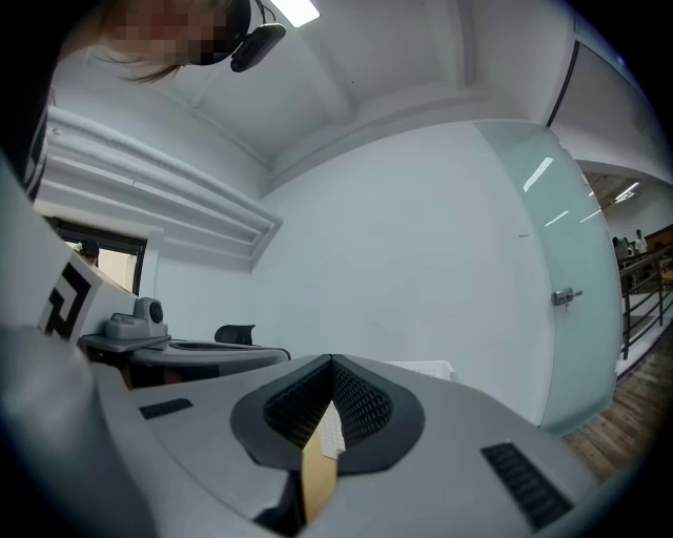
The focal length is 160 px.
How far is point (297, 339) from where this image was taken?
1247 millimetres

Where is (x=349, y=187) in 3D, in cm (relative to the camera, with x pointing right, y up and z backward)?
(12.0, 72.1, -119.9)

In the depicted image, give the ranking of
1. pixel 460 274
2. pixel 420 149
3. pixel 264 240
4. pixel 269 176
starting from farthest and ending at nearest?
pixel 269 176 → pixel 264 240 → pixel 420 149 → pixel 460 274

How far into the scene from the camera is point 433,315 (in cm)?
84.1

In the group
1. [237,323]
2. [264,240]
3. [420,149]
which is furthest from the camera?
[264,240]

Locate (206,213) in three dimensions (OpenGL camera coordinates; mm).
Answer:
(-1152, 556, -1147)

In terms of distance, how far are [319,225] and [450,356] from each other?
1.323m

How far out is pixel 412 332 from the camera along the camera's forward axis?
879 millimetres

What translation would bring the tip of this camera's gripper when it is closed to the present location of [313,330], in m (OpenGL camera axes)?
(-0.156, -0.373, -1.080)

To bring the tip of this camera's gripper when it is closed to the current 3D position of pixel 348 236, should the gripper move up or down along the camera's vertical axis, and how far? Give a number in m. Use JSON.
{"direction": "up", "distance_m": 0.338}

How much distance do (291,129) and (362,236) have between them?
1.799 metres

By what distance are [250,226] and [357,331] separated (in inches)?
54.42

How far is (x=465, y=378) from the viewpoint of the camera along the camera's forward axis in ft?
2.267

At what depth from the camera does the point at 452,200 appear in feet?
2.781

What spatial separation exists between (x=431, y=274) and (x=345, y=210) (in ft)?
2.553

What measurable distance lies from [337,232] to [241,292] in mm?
1153

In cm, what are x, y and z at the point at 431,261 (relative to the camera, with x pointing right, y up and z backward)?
(59.2, 8.8, -88.3)

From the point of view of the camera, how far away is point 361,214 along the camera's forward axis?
1.126 meters

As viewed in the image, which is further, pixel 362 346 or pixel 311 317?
pixel 311 317

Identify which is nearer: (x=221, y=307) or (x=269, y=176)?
(x=221, y=307)

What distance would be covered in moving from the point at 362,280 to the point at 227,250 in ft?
4.449

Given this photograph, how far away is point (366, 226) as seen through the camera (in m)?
1.097

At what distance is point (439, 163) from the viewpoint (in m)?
0.897

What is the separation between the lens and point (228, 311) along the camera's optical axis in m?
1.351

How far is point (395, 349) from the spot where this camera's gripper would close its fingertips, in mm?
980

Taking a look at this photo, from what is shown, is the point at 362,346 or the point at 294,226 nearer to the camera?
the point at 362,346

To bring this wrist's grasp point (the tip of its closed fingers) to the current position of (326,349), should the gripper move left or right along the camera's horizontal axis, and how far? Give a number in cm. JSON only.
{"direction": "left", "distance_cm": 5.6}
